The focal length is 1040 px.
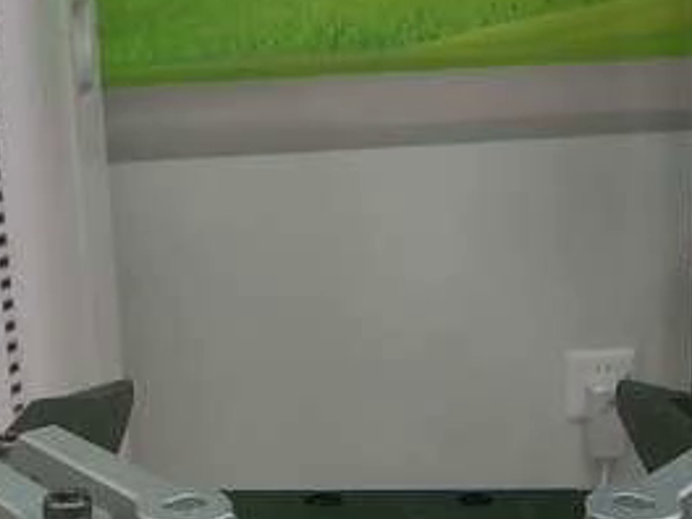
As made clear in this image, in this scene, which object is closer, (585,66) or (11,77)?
(11,77)

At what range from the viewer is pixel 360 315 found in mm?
1197

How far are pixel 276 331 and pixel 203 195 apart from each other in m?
0.179

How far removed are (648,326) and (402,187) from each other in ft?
1.098

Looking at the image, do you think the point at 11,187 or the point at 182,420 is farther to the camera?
the point at 182,420

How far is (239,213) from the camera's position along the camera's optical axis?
1157 mm

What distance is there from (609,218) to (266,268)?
39.4cm

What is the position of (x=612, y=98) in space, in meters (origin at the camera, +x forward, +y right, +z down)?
(1.148, 0.296, -0.181)

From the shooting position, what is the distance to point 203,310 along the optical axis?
46.57 inches

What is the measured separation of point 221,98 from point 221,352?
293 millimetres

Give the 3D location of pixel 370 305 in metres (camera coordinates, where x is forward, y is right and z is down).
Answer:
(1.195, 0.028, 0.051)

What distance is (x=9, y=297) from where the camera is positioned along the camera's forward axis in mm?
639

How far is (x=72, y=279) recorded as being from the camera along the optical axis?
696 millimetres

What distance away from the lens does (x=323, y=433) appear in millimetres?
1232

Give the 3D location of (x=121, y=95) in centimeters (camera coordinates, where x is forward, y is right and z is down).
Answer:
(111.1, -24.5, -17.9)

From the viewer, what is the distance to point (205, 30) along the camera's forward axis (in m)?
1.101

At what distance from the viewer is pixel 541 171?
1.165 meters

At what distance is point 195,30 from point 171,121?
10.4 cm

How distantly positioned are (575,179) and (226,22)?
42.7cm

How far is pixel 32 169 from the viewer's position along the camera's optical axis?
0.632 metres

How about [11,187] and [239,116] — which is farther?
[239,116]
